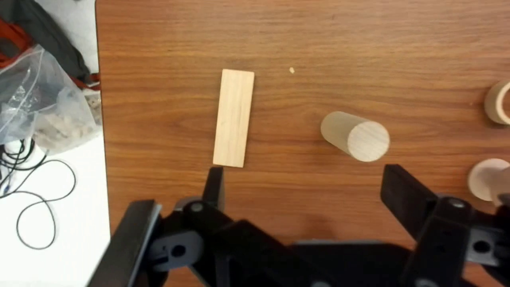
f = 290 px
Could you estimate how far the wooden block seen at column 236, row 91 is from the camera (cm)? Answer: 27.3 centimeters
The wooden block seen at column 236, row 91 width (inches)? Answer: 1.1 inches
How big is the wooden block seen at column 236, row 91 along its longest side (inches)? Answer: 3.6 inches
